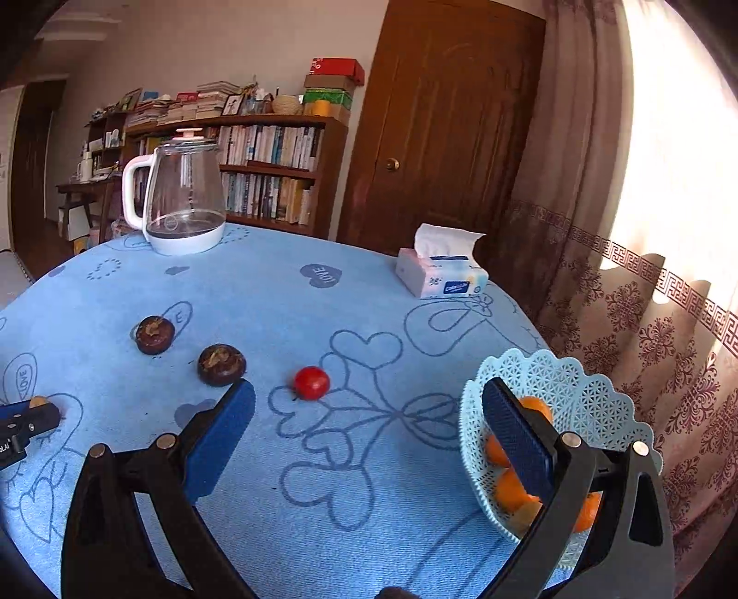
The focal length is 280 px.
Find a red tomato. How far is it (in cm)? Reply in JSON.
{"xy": [311, 381], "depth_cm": 20.9}
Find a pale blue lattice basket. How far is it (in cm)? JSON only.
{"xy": [585, 404], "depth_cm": 21.1}
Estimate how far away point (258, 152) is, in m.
1.19
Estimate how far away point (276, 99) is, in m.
1.02
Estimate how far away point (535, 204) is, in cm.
85.3
